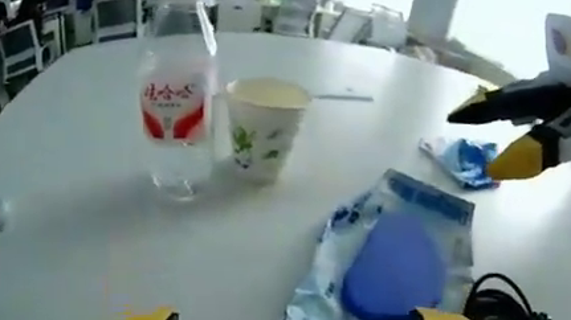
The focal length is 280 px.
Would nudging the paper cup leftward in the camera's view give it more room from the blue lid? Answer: Yes
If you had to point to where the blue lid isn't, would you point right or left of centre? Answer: Left
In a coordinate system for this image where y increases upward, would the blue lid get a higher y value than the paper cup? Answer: No
